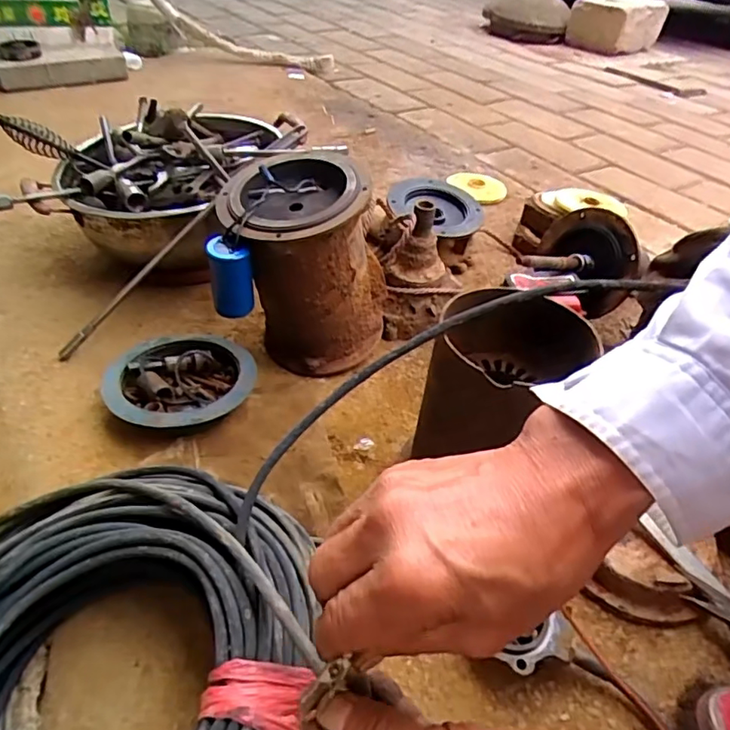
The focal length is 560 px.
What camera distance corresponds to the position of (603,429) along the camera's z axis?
0.219 meters

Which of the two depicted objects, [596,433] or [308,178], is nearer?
[596,433]

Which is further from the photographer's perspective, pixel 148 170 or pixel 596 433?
pixel 148 170

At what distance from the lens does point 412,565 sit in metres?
0.199

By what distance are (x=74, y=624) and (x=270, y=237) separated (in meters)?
0.348

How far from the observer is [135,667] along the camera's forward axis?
0.408 meters

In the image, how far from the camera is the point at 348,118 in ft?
4.346

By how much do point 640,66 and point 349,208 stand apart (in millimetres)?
2031

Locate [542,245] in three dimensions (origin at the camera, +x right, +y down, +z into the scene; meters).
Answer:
(0.249, -0.167, 0.786)

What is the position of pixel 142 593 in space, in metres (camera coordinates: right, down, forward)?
(-0.172, 0.178, 0.435)

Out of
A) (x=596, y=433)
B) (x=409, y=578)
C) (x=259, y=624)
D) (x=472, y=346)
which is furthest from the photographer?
(x=472, y=346)

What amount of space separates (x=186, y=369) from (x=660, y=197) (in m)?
0.988

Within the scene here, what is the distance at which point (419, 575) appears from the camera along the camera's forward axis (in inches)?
7.79

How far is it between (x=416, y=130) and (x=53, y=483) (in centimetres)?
109.0

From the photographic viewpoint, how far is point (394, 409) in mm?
613

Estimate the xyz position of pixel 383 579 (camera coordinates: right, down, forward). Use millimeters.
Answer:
(7, 77, 202)

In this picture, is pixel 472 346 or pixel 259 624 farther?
pixel 472 346

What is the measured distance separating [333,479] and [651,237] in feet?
2.453

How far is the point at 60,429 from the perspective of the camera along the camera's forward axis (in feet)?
1.863

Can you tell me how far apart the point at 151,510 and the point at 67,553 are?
0.060 metres

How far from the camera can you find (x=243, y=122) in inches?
33.76

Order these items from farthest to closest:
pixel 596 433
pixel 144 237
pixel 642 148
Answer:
1. pixel 642 148
2. pixel 144 237
3. pixel 596 433

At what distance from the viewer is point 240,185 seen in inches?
21.99
